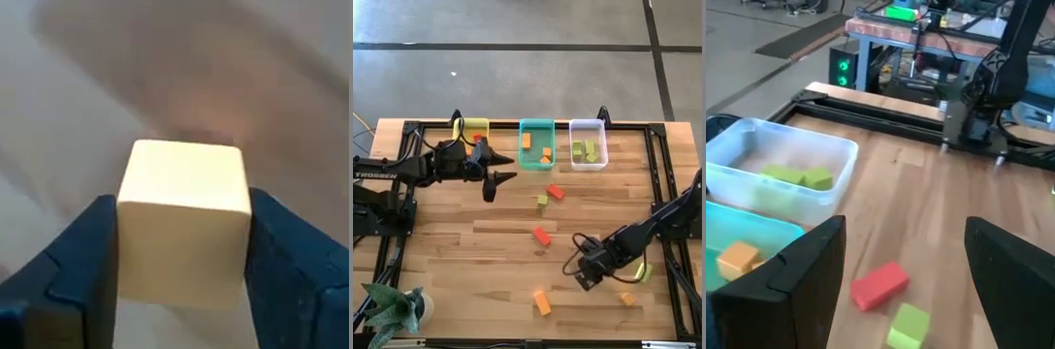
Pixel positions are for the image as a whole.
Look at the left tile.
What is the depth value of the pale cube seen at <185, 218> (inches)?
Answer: It's roughly 3.6 inches from the lens.
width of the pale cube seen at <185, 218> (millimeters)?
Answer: About 28 millimeters across.
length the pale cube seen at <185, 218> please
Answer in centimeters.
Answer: About 4.0 centimeters, I think.
